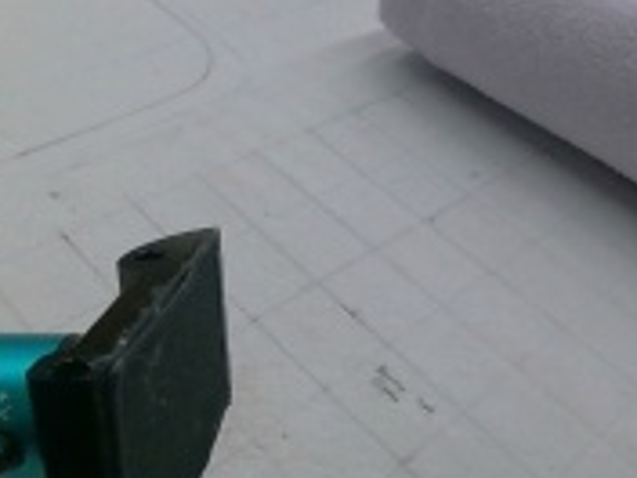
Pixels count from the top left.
[request] Under 500mm from the camera, the spot at pixel x=12, y=41?
(A) No
(B) Yes
[reply] B
[request] what is distance of the spot at pixel x=211, y=255 to the camera
(A) 178mm
(B) 99mm
(C) 319mm
[reply] B
[request] Estimate the camera's range to the spot at pixel x=320, y=338.
(A) 98mm
(B) 179mm
[reply] B
[request] Tell me how far into the scene the spot at pixel x=403, y=27 sits, measured from the camera.
(A) 495mm
(B) 937mm
(C) 262mm
[reply] C
[request] How far does the camera sit from the spot at pixel x=635, y=34?
(A) 401mm
(B) 216mm
(C) 746mm
[reply] B
[request] What's the spatial distance between the spot at pixel x=635, y=34 and the spot at pixel x=211, y=255?
(A) 167mm
(B) 324mm
(C) 44mm
(D) 86mm
[reply] A
[request] From this vantage point, how far off is the spot at pixel x=30, y=298?
(A) 127mm
(B) 249mm
(C) 178mm
[reply] C
